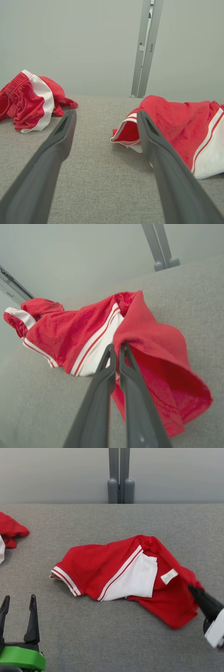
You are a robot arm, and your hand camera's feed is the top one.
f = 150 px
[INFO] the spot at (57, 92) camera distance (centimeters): 34.7
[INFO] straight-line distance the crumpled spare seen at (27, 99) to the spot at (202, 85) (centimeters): 82.7
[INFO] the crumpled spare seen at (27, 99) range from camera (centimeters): 28.0
